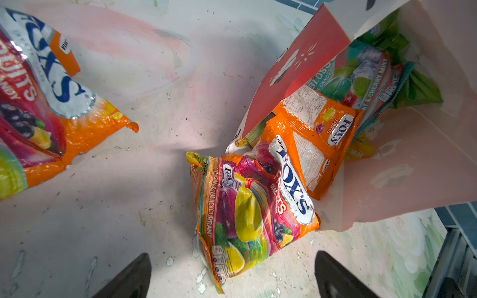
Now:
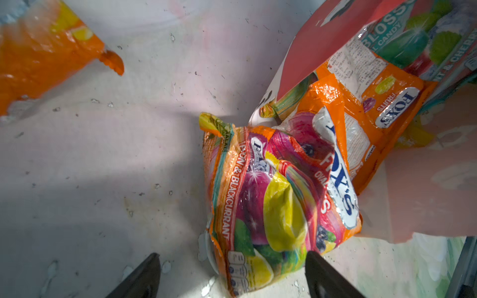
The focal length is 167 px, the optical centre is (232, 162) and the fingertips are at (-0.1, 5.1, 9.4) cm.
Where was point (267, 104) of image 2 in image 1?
[239, 137]
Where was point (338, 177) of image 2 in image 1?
[293, 186]
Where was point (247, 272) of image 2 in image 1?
[226, 260]
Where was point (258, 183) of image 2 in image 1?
[228, 195]
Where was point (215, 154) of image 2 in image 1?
[198, 178]
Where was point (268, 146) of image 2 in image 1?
[236, 169]
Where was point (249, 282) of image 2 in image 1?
[228, 267]
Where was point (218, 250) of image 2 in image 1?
[205, 246]
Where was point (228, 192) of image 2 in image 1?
[209, 203]
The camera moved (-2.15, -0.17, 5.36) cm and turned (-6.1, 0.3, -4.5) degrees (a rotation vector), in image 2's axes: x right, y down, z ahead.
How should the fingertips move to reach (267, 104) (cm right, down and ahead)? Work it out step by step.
Same point in image 1: (239, 137)
Lens distortion: small
Without the rotation = (239, 137) rotated by (6.1, -0.3, 4.5) degrees = (241, 119)
Parallax in x = 241 - 267 = -26 px
Pixels from centre = 241 - 232 = 9 px
Depth = (focal length * move right - pixels from centre * move ahead) / parallax = (167 * (-2.15) - 9 * 5.36) / (-26) = (-359.05 - 48.24) / (-26) = -407.29 / (-26) = 15.7 cm
Right of the camera ≈ 3.4 cm
Down from the camera ≈ -5.1 cm
Offset = (right, down, depth) - fingertips = (3.4, -5.1, 15.7) - (-0.1, 5.1, 9.4) = (3.5, -10.2, 6.3) cm
Would the fingertips close on that exact spot? no
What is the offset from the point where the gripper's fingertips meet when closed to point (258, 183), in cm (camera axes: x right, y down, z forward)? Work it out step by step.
Same point in image 1: (228, 195)
Lens distortion: small
Without the rotation = (228, 195) rotated by (6.1, -0.3, 4.5) degrees = (225, 176)
Parallax in x = 225 - 258 = -33 px
Pixels from centre = 225 - 232 = -7 px
Depth = (focal length * move right - pixels from centre * move ahead) / parallax = (167 * (-2.15) - (-7) * 5.36) / (-33) = (-359.05 - (-37.52)) / (-33) = -321.53 / (-33) = 9.7 cm
Right of the camera = (x - centre x) * depth / focal length = (258 - 232) * 9.7 / 167 = 1.5 cm
Down from the camera = (y - centre y) * depth / focal length = (183 - 162) * 9.7 / 167 = 1.2 cm
Offset = (right, down, depth) - fingertips = (1.5, 1.2, 9.7) - (-0.1, 5.1, 9.4) = (1.6, -3.9, 0.3) cm
Would the fingertips close on that exact spot? no
